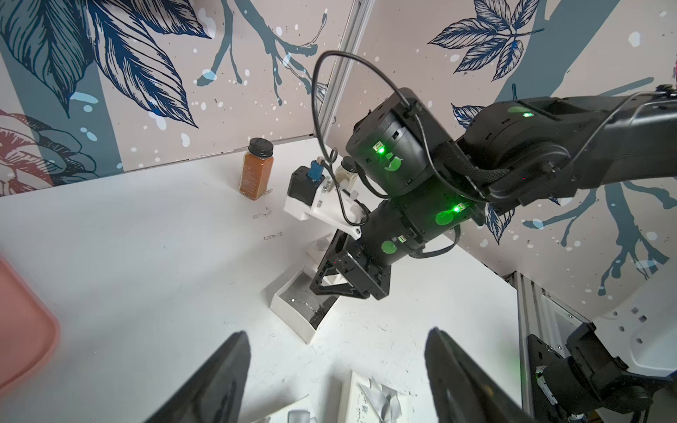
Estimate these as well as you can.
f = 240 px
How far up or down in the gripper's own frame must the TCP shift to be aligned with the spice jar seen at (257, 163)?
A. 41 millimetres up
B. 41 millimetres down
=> B
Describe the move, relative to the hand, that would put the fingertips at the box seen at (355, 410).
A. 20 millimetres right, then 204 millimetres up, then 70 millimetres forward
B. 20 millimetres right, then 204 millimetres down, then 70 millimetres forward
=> B
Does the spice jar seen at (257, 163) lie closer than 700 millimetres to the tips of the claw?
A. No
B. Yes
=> B
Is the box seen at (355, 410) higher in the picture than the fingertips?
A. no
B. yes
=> A
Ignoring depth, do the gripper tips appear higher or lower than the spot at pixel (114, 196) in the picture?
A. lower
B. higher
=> A
